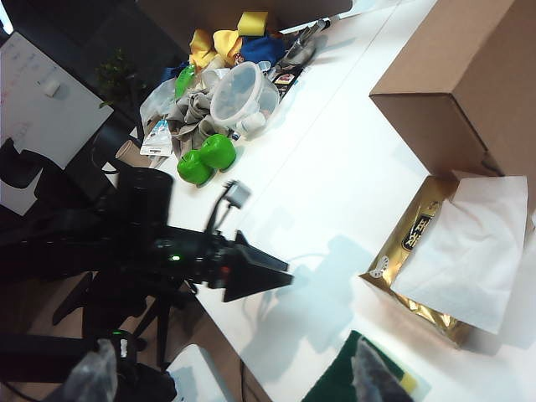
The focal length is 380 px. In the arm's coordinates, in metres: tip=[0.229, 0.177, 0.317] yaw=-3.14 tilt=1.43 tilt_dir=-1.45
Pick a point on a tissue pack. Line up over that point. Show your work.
Tissue pack: pixel (382, 272)
Spot straight below the gripper: below the image
Gap right in the image ≈ -0.045 m
Gap up in the image ≈ 0.181 m
Image right, in the arm's axes = (cos(yaw), sin(yaw)) = (cos(-3.14), sin(-3.14)) = (-1.000, -0.002)
Image up, in the arm's axes = (-sin(yaw), cos(yaw)) = (0.002, -1.000)
Move = gap right * image right + gap up * image up = -0.045 * (-1.000, -0.002) + 0.181 * (0.002, -1.000) = (0.045, -0.181) m
New position = tip + move = (0.229, 0.177) + (0.045, -0.181) = (0.274, -0.004) m
Length of the move = sqrt(0.045^2 + (-0.181)^2) = 0.187 m
Lined up before the move (within 0.02 m)? 0.187 >= 0.02, so no
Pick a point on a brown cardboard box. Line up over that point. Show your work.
Brown cardboard box: pixel (456, 92)
Spot straight below the gripper: below the image
Gap right in the image ≈ 0.083 m
Gap up in the image ≈ 0.217 m
Image right, in the arm's axes = (cos(yaw), sin(yaw)) = (cos(-3.14), sin(-3.14)) = (-1.000, -0.002)
Image up, in the arm's axes = (-sin(yaw), cos(yaw)) = (0.002, -1.000)
Move = gap right * image right + gap up * image up = 0.083 * (-1.000, -0.002) + 0.217 * (0.002, -1.000) = (-0.083, -0.217) m
New position = tip + move = (0.229, 0.177) + (-0.083, -0.217) = (0.146, -0.040) m
Length of the move = sqrt((-0.083)^2 + (-0.217)^2) = 0.232 m
Lined up before the move (within 0.02 m)? 0.232 >= 0.02, so no
